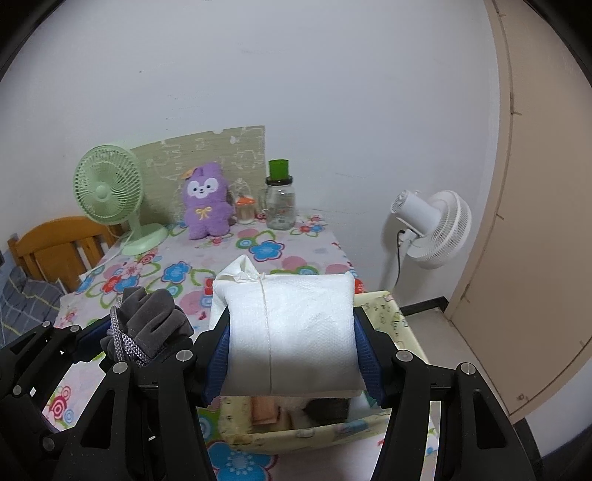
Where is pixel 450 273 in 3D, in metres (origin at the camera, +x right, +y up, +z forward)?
(0.906, -0.118, 1.091)

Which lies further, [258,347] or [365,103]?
[365,103]

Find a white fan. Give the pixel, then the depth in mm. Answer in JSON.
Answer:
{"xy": [433, 229], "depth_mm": 639}

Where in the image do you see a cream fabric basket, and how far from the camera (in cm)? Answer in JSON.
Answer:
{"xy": [385, 307], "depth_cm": 26.5}

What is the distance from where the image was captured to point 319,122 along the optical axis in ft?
2.014

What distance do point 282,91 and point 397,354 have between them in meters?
0.703

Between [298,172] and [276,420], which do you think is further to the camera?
[298,172]

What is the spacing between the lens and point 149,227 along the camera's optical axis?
63.4 cm

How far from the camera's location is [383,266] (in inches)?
37.85

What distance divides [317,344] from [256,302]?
0.034 m

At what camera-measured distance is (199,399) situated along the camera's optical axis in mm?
60

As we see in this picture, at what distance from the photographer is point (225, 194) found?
617mm

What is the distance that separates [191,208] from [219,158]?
0.603 feet

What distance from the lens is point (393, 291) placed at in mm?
1101

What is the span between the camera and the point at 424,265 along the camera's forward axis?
674 mm

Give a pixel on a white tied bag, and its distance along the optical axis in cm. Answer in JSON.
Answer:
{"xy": [292, 329], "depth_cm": 10.0}

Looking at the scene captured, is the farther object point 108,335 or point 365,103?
point 365,103

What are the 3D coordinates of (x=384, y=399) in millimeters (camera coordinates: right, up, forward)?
(30, -48, 60)

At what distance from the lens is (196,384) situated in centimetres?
6.4

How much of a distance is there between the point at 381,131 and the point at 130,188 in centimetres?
76.3
